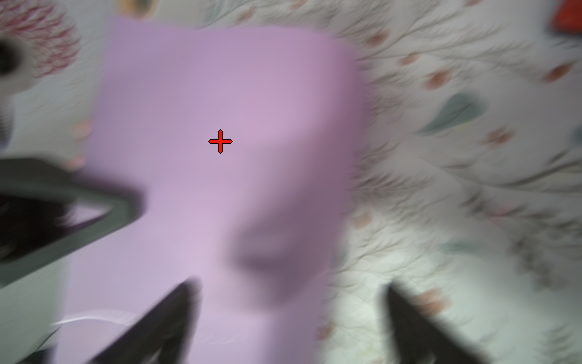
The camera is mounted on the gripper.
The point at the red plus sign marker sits 12 cm from the camera.
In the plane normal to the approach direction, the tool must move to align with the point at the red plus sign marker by 4 cm to the left and 5 cm up.
